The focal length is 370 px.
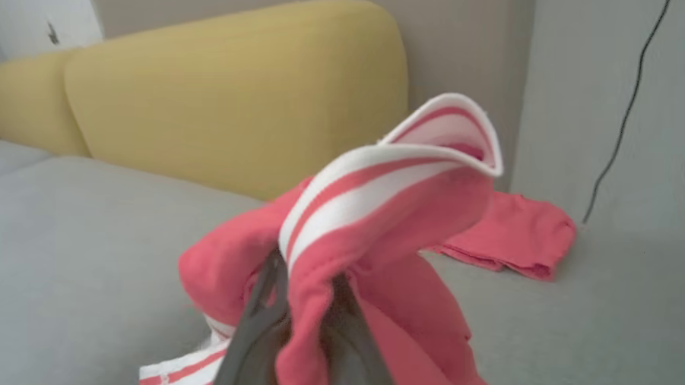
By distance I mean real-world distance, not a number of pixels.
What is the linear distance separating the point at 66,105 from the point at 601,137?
1.61m

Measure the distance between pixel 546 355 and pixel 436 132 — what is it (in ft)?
1.06

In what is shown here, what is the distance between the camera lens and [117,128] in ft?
3.54

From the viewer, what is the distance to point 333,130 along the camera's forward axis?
0.67 meters

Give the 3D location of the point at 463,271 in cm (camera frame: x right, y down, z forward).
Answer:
(14.0, 9.3, 44.3)

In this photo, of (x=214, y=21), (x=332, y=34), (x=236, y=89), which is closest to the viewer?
(x=332, y=34)

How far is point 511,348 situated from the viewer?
1.100 ft

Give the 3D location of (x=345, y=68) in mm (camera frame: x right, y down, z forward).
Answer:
(3, -206, 648)

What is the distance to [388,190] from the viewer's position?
82 mm

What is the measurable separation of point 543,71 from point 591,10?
142 millimetres

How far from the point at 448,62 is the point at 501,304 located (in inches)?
22.91

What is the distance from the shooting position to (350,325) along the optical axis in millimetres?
75

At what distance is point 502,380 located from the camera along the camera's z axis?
30.4 cm

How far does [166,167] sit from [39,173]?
38.5cm

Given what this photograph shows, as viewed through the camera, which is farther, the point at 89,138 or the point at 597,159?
the point at 89,138

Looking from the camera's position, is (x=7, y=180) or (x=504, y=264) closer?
(x=504, y=264)

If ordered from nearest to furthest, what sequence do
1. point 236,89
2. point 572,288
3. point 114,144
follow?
point 572,288, point 236,89, point 114,144

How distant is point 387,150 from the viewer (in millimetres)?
85

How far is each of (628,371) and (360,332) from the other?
1.171 feet

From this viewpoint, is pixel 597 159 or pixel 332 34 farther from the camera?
pixel 597 159

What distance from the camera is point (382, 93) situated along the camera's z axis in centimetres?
74.0

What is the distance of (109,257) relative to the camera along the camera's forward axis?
54.8 centimetres

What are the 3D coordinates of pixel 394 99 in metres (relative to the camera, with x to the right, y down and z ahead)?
(0.102, -0.184, 0.784)
